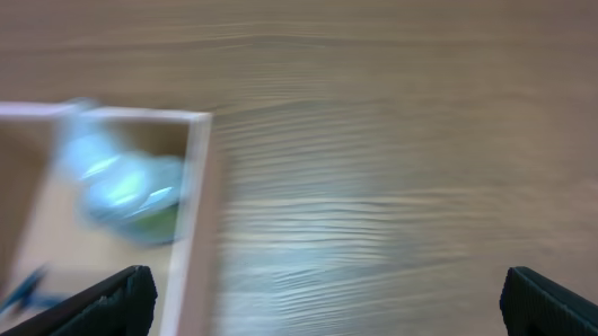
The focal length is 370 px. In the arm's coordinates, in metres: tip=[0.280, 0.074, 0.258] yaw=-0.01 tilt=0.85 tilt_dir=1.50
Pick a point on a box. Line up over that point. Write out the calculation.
Box: at (27, 233)
Where the gripper would land: (300, 308)
Error right in the picture ≈ -0.270 m
Error up in the picture ≈ 0.063 m
Picture right, in the arm's axes = (cos(yaw), sin(yaw)) = (cos(-0.01), sin(-0.01)) = (1.000, -0.010)
Picture up, in the arm's axes = (-sin(yaw), cos(yaw)) = (0.010, 1.000)
Move = error right × picture right + error up × picture up = -0.270 × (1.000, -0.010) + 0.063 × (0.010, 1.000) = (-0.269, 0.066) m
New position = tip + move = (0.280, 0.074) + (-0.269, 0.066) = (0.011, 0.140) m
Distance to move = √((-0.269)² + 0.066²) = 0.277 m
Lined up to begin with (within 0.02 m)? 0.277 ≥ 0.02, so no
